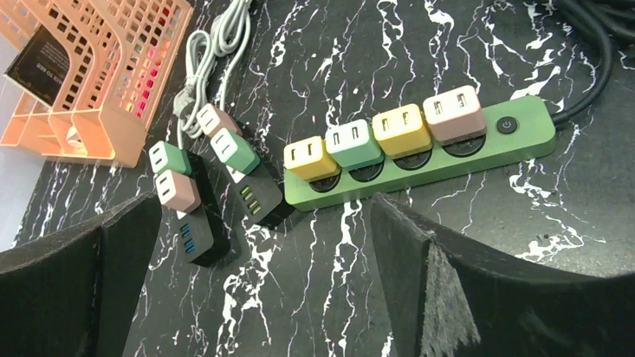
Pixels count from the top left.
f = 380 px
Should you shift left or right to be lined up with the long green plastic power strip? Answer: right
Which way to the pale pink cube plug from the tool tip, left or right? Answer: right
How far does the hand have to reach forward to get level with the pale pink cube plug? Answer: about 126 millimeters
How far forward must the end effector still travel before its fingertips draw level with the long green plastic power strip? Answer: about 117 millimeters
